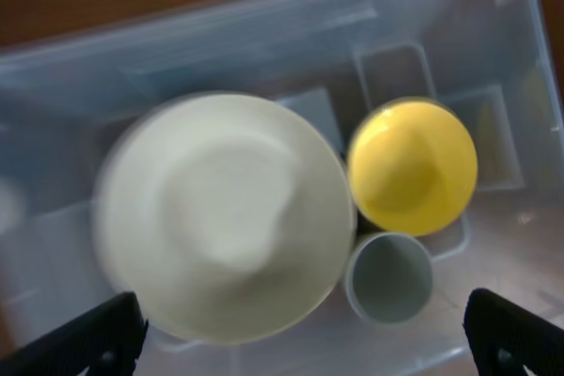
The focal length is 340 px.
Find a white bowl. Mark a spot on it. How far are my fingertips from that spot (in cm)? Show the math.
Where the fingertips would meet: pixel (305, 308), depth ≈ 9.5 cm
White bowl: pixel (225, 219), depth ≈ 32.0 cm
Forward = object depth - fingertip depth = 32.0 - 9.5 = 22.5 cm
Right of the fingertips ≈ -7.8 cm
Down from the fingertips ≈ -0.5 cm
Straight-line distance = √(forward² + right² + down²) = √(22.5² + (-7.8)² + (-0.5)²) = 23.8 cm
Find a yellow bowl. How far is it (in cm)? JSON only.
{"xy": [413, 155], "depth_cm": 33.9}
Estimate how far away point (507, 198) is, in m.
0.303
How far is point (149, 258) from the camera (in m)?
0.294
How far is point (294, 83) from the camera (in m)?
0.348
